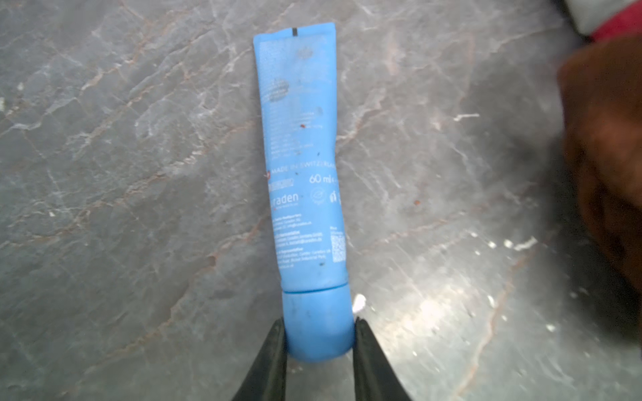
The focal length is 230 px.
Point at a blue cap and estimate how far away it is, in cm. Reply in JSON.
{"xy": [317, 312], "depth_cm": 8.1}
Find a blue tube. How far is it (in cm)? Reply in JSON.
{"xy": [295, 53], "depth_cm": 11.0}
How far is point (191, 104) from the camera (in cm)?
12.0
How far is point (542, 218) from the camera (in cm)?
12.6
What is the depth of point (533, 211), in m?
0.13
